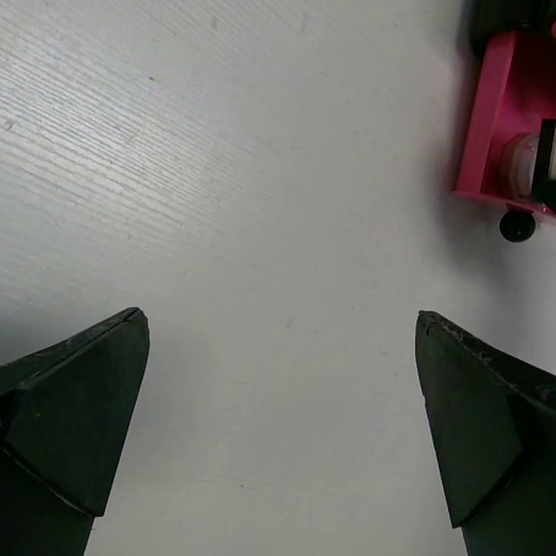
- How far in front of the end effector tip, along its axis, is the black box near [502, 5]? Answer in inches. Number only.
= 12
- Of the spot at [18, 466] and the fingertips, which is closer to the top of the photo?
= the fingertips
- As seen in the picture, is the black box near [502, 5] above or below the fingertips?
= above
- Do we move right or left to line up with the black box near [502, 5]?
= right
